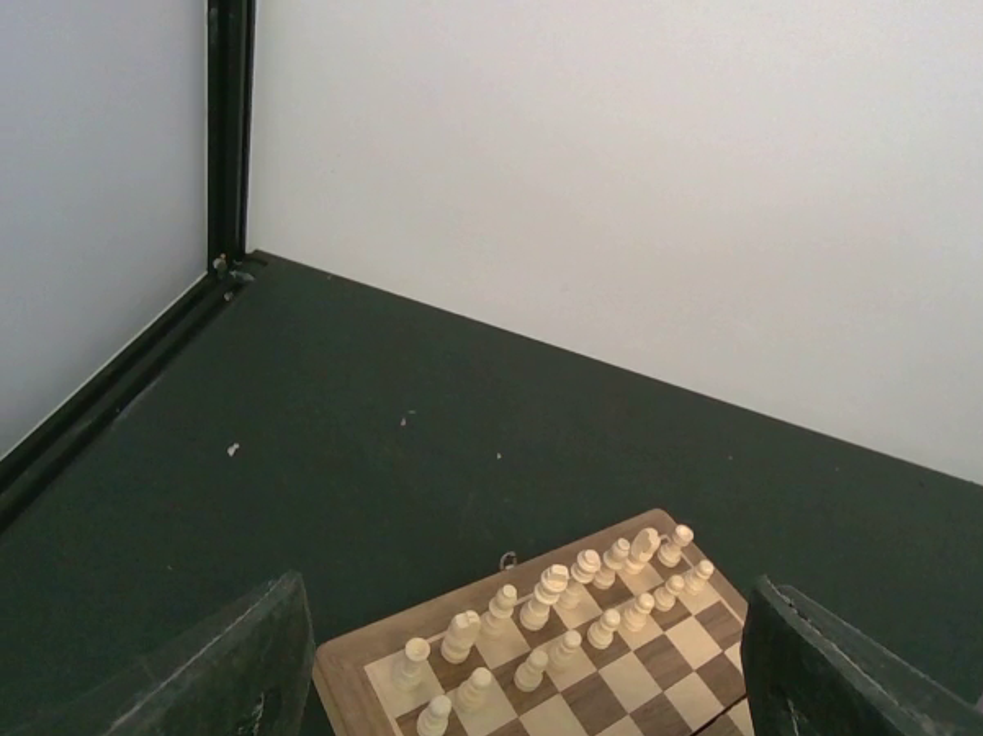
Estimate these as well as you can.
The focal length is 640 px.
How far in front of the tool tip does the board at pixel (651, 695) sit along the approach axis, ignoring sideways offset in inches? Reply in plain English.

The forward distance from the fingertips along the tool axis to the board at pixel (651, 695) is 7.9 inches.

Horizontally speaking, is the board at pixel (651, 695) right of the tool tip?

yes

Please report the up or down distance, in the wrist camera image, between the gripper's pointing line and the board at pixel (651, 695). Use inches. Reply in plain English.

Seen from the wrist camera, the board at pixel (651, 695) sits off the gripper axis vertically, at 10.2 inches down.

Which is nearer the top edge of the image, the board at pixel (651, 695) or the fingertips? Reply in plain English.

The fingertips are nearer the top of the image than the board at pixel (651, 695).

